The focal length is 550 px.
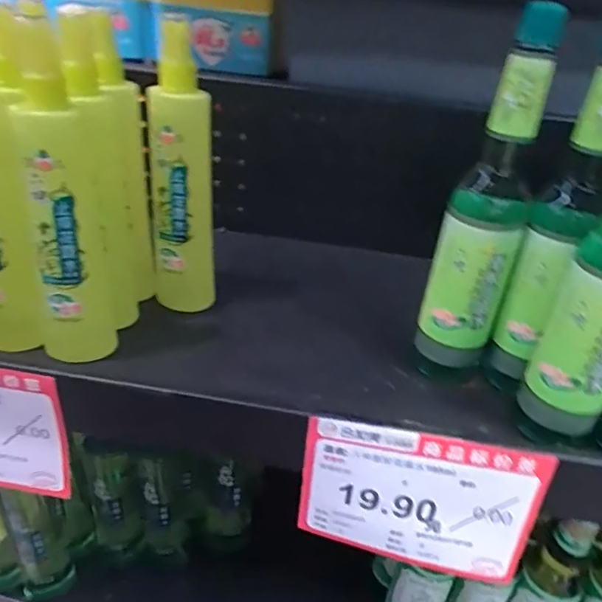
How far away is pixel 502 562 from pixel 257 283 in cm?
29.2

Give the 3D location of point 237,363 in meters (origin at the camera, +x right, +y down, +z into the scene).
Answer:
(-0.046, 0.045, 0.397)

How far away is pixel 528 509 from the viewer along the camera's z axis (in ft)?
1.098

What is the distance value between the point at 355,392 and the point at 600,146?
21.2 cm

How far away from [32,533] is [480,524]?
376mm

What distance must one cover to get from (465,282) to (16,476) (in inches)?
13.28

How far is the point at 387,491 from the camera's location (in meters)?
0.345

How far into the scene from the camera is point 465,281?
364mm

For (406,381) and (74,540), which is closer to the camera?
(406,381)

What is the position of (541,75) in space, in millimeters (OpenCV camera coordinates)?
(135, -126, 311)

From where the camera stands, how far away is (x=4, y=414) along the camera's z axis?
1.209 ft

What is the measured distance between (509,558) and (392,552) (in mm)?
74

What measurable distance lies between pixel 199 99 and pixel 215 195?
0.682 ft

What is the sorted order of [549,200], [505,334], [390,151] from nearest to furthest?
[549,200] < [505,334] < [390,151]

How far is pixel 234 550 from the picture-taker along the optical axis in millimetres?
597

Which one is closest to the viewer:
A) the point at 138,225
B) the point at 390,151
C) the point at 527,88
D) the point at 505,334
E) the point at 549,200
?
the point at 527,88

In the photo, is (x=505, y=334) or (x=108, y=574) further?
(x=108, y=574)

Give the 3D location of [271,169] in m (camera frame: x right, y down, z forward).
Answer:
(-0.030, -0.131, 0.551)

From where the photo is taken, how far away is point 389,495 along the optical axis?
346 mm

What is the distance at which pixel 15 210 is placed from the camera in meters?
0.337

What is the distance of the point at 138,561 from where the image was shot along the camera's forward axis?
589 millimetres

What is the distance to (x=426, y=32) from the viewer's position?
592mm

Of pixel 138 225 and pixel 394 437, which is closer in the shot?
pixel 394 437
